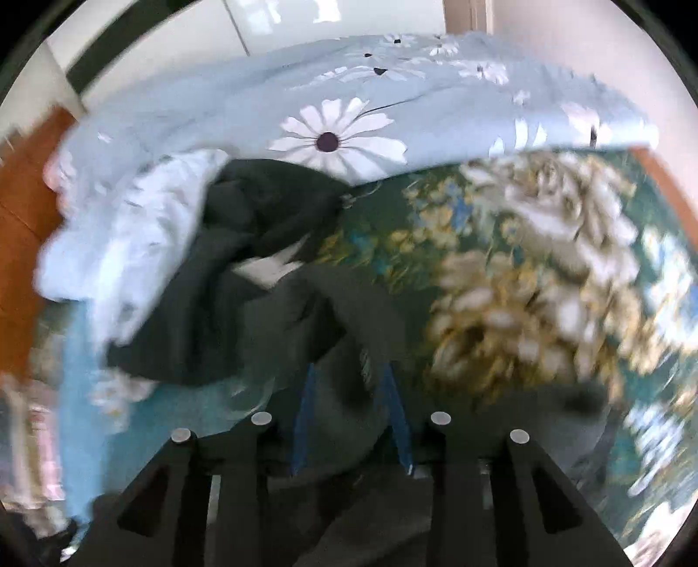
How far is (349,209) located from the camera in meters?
0.293

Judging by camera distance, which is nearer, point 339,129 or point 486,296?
point 486,296

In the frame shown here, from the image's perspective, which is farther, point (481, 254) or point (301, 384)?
point (481, 254)

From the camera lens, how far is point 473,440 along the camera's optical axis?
2.57 inches

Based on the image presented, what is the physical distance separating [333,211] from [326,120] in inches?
6.37

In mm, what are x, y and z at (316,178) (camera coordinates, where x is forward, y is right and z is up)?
(278, -35, 134)

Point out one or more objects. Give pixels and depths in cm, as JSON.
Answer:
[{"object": "daisy-print duvet", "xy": [349, 114], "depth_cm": 31.1}]

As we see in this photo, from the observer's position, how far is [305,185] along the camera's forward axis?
0.911ft

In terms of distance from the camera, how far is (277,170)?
0.934 feet

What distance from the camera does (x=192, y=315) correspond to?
0.226 meters

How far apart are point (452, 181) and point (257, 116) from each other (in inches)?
14.58

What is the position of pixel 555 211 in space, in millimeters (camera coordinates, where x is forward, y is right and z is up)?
(238, 250, 104)

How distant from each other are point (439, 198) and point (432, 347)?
0.169m

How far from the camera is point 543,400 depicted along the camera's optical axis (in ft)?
0.546

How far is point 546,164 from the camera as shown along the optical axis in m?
0.268

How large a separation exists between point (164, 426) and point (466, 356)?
0.328 m

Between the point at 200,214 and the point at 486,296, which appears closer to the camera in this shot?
the point at 486,296

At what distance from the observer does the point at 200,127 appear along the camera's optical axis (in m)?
0.471
